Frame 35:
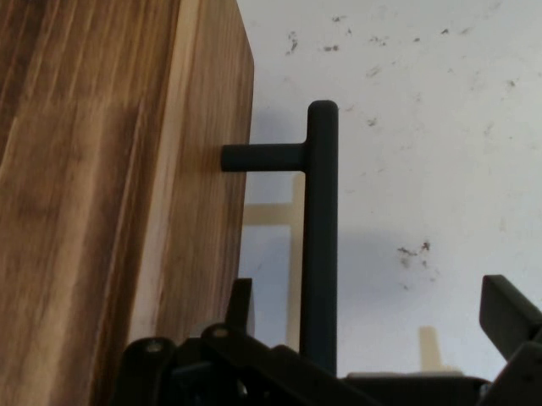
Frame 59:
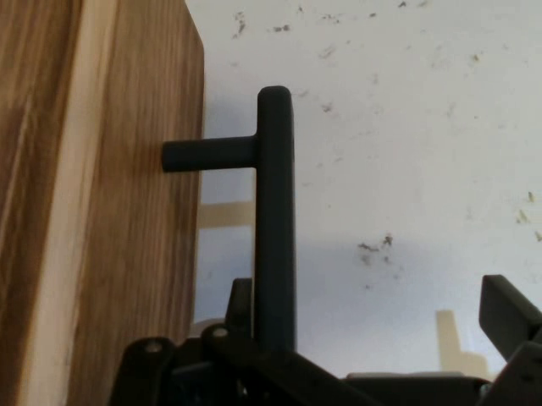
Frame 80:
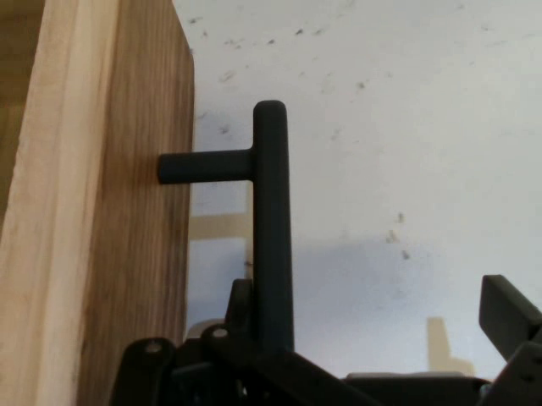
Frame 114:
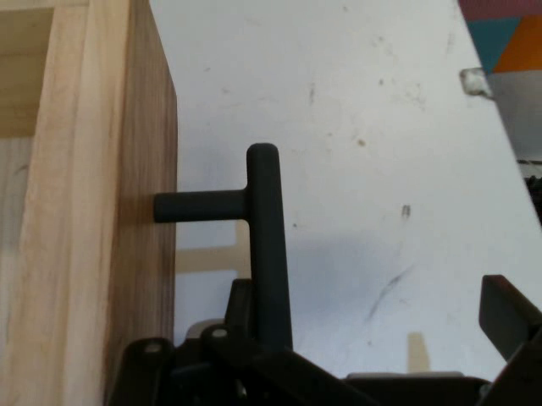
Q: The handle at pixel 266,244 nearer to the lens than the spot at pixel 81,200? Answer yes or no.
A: no
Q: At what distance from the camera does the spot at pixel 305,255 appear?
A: 10.8 inches
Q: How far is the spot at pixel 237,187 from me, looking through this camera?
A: 11.5 inches
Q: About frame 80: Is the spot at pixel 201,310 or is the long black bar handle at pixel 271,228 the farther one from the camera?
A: the spot at pixel 201,310
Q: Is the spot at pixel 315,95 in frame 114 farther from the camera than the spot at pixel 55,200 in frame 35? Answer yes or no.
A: yes
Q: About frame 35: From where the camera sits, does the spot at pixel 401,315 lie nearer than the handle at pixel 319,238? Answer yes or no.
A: no
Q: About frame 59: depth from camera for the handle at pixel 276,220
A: 7.6 inches
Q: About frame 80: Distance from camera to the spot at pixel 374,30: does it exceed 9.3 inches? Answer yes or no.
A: yes
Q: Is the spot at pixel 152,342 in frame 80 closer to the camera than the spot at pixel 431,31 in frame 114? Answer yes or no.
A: yes
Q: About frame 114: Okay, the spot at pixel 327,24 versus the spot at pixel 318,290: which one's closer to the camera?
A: the spot at pixel 318,290
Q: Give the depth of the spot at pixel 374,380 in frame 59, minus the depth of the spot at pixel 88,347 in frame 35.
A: -1.4 inches
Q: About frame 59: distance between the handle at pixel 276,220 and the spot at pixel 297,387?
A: 3.8 inches
